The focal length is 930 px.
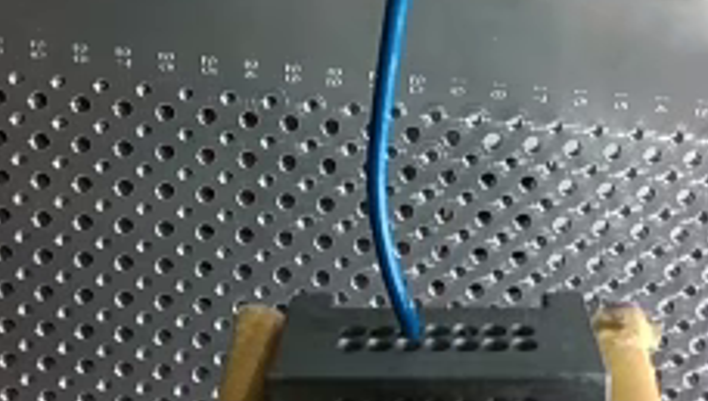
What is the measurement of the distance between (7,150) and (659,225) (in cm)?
30.3

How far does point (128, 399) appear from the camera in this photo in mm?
476

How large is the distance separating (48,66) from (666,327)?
312mm

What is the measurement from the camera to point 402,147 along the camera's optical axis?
1.407 ft

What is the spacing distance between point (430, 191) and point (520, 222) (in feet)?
0.150

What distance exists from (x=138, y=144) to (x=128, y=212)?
33mm

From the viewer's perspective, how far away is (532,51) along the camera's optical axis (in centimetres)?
41.2

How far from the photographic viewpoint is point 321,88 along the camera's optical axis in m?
0.424

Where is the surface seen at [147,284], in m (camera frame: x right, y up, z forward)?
(-0.098, -0.040, 0.458)

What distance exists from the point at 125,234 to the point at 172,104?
6.7 centimetres

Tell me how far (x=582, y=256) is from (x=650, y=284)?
0.125 feet

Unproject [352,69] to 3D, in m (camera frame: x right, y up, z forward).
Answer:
(-0.001, 0.059, 0.421)

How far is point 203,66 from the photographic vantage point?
425mm

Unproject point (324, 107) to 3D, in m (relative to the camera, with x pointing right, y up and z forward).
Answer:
(-0.013, 0.042, 0.426)

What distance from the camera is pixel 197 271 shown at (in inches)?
17.81

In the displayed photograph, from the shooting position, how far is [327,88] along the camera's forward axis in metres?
0.424

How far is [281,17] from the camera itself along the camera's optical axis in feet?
1.365

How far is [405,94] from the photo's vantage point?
422 millimetres
